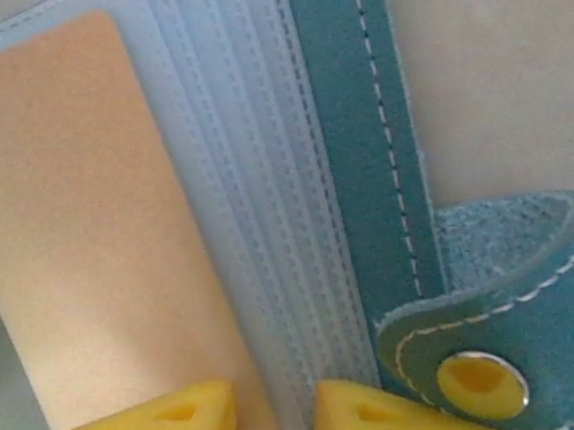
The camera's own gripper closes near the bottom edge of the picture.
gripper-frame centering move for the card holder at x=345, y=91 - 0.9 centimeters to the right, then 4.5 centimeters up
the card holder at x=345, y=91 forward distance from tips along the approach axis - 1.2 centimeters
